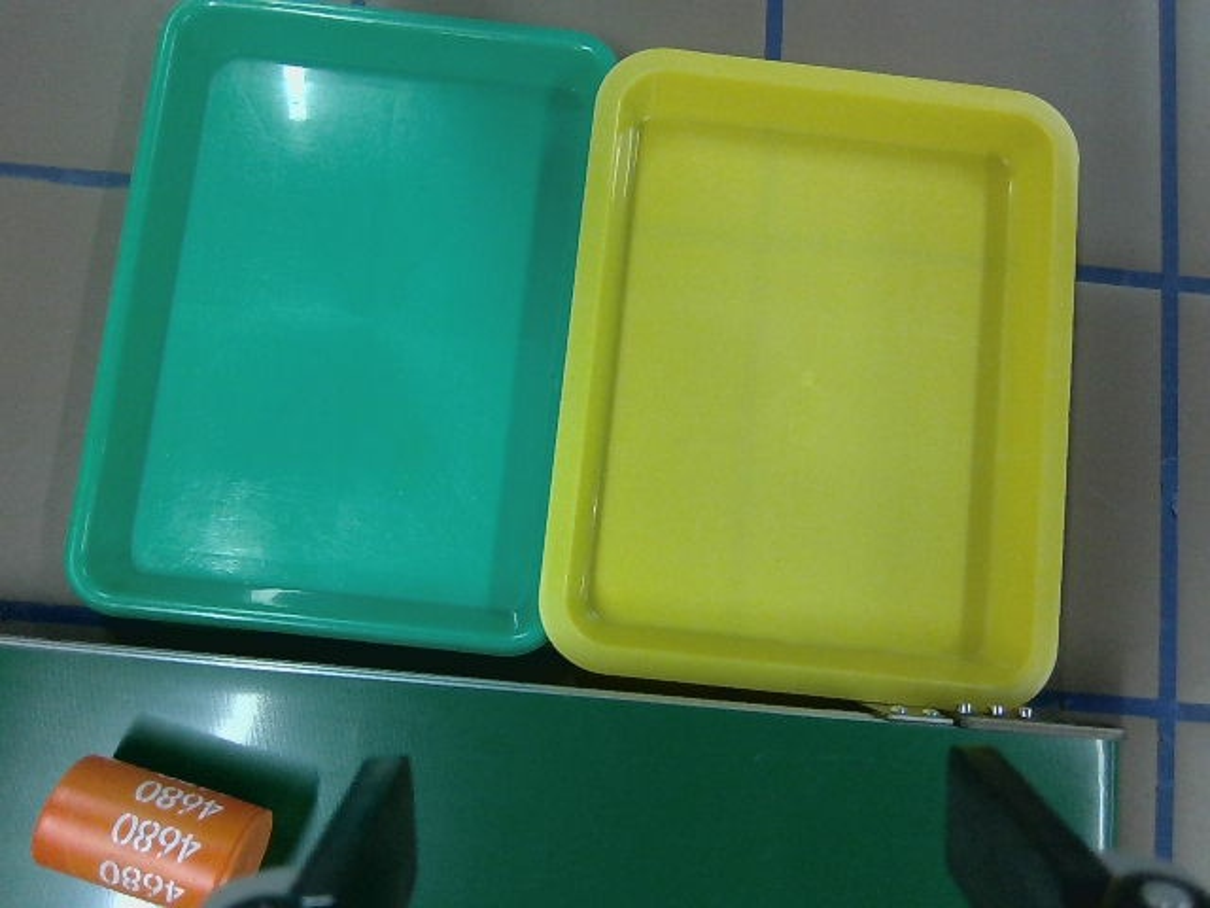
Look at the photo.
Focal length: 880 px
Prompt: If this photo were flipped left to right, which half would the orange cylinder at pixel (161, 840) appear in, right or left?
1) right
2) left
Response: 1) right

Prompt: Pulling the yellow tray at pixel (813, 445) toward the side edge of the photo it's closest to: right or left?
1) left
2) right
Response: 2) right

